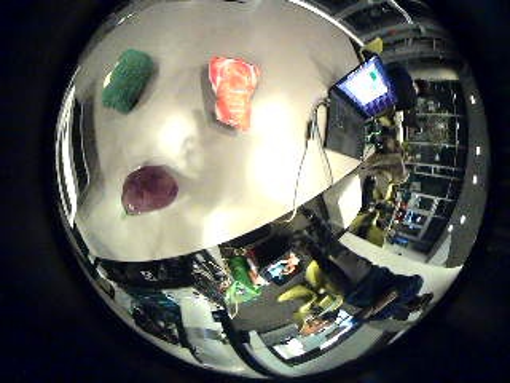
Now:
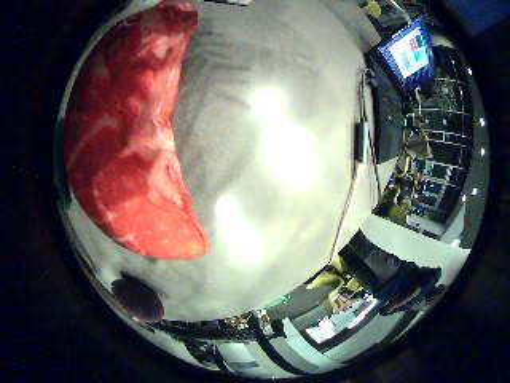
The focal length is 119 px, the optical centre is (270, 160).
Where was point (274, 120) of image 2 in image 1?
[271, 110]
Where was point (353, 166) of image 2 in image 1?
[305, 143]
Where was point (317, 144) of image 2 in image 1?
[285, 124]
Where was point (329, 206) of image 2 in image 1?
[289, 155]
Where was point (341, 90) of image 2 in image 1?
[302, 106]
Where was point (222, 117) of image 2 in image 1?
[255, 104]
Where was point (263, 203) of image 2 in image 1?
[261, 136]
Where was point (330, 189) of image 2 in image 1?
[290, 146]
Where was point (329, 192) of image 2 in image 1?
[289, 147]
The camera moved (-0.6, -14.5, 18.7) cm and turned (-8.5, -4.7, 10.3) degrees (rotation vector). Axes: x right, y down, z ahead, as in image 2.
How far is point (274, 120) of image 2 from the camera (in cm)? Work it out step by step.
In image 1: (271, 110)
Lens distortion: small
Corrected for the turn = (271, 110) rotated by (8.5, 4.7, -10.3) degrees = (270, 87)
Parallax in y = 87 - 120 = -33 px
Pixels from centre = 87 - 160 = -73 px
Depth = (focal length * move down - pixels from centre * move ahead) / parallax = (119 * (-14.5) - (-73) * 18.7) / (-33) = (-1725.5 - (-1365.1)) / (-33) = -360.4 / (-33) = 10.9 cm
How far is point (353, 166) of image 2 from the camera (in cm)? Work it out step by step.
In image 1: (305, 143)
Lens distortion: too large to triangulate
Depth by eye ~ 16.9 cm
